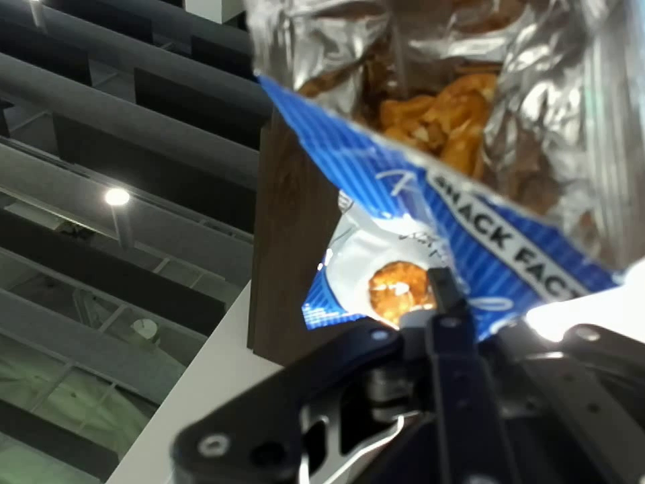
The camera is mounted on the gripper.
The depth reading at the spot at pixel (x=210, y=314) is 222 centimetres.
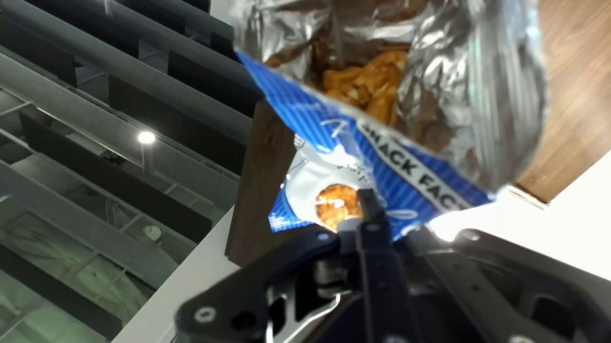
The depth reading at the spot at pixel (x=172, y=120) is 278 centimetres.
